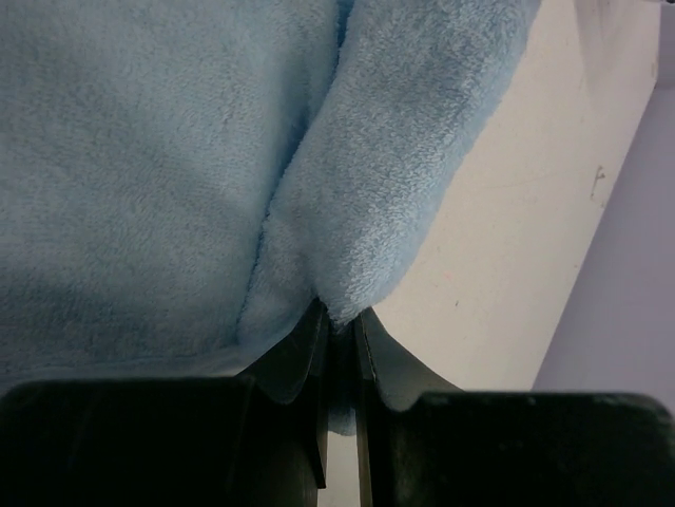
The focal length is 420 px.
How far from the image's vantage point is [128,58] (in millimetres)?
121

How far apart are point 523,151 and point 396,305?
186 mm

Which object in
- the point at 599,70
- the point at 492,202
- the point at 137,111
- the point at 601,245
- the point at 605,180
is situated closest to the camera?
the point at 137,111

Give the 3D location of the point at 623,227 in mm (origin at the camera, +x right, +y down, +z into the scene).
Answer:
(430, -50, 635)

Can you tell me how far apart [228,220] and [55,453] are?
0.125 metres

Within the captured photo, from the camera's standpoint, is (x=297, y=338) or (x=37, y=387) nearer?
(x=37, y=387)

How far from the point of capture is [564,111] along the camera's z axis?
1.282 ft

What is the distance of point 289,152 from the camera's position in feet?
0.560

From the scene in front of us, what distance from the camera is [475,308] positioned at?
350mm

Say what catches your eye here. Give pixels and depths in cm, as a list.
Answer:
- pale blue towel (158, 158): 13.1 cm

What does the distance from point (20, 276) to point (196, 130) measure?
67 mm

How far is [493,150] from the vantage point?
306mm

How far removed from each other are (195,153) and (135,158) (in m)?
0.019

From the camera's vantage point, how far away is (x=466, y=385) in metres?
0.378

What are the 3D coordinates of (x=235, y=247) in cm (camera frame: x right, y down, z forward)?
(-4.1, -0.5, 15.4)

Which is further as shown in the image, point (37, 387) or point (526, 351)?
point (526, 351)

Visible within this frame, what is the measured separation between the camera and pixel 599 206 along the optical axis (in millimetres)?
572

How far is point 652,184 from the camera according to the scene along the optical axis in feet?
2.101
